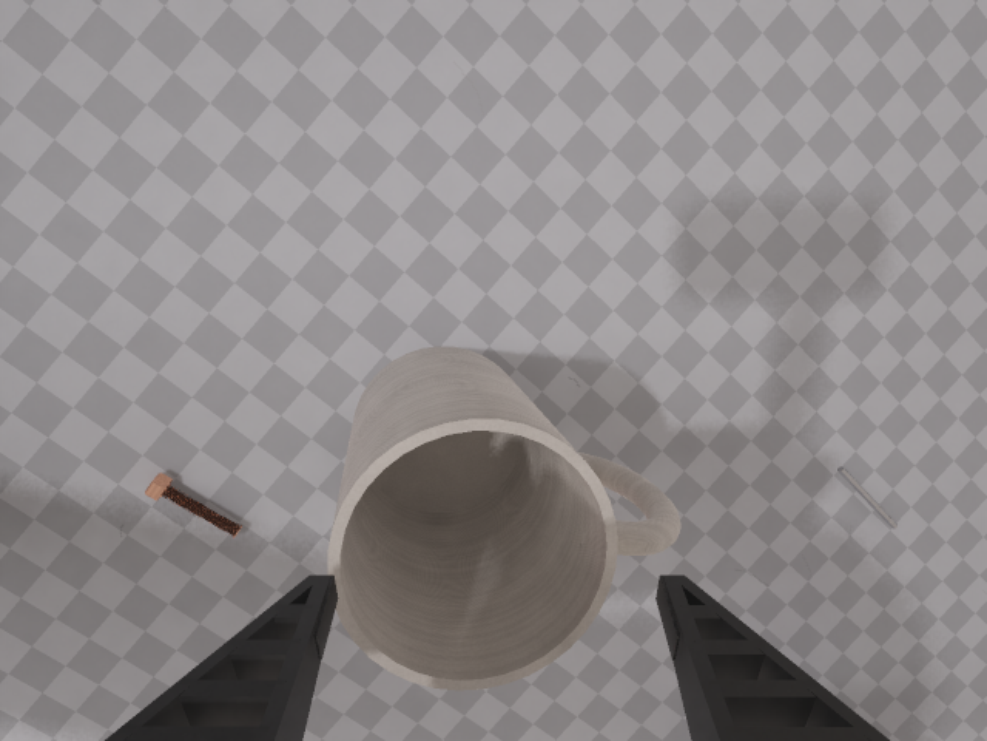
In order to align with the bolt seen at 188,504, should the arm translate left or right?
The lateral correction needed for the bolt seen at 188,504 is to the left.
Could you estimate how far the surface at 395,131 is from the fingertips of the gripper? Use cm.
Distance from the fingertips to the surface at 395,131: 17.7 centimeters.
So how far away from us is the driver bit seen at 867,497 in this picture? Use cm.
The range from the camera to the driver bit seen at 867,497 is 30.4 centimeters.
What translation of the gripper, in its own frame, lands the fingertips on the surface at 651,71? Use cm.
Measured from the fingertips in the gripper frame, the surface at 651,71 lies 6.1 centimeters right, 8.3 centimeters up and 18.3 centimeters forward.
